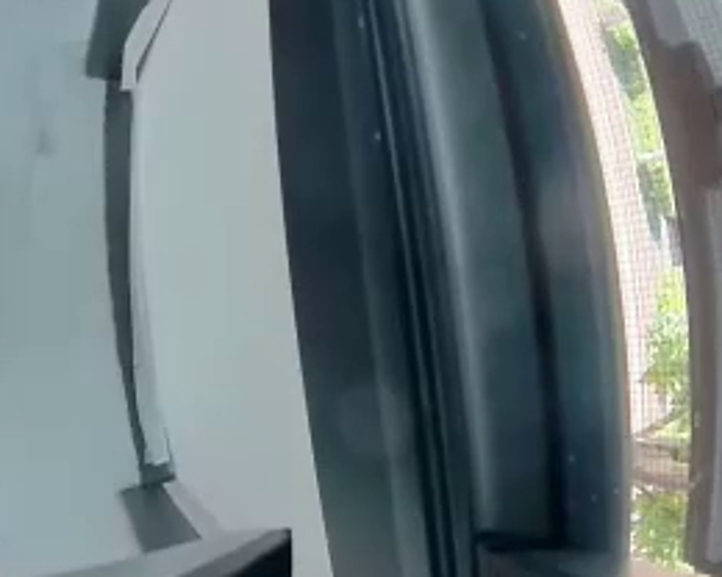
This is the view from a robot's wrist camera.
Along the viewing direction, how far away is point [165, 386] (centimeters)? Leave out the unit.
74.1
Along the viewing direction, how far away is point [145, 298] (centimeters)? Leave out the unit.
79.3
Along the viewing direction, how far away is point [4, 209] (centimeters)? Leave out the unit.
68.3
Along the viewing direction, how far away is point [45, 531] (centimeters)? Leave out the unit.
62.9
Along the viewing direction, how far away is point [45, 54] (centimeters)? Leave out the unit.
73.4
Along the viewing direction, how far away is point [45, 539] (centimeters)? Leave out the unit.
62.4
